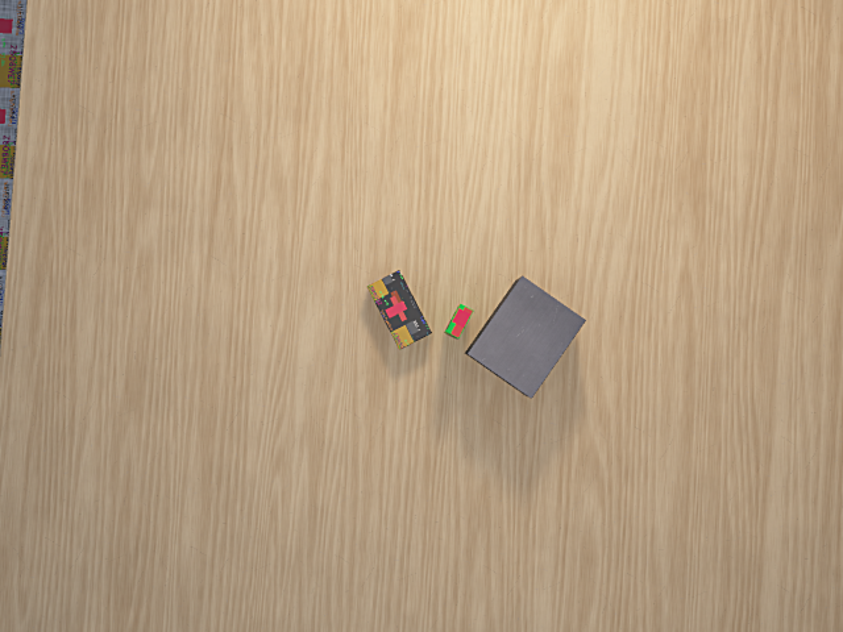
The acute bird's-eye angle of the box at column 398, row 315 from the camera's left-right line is 63 degrees.
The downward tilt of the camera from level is 88 degrees.
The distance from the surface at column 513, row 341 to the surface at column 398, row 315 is 5 in.
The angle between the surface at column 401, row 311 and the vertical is 90 degrees.
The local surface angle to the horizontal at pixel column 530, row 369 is 0 degrees.
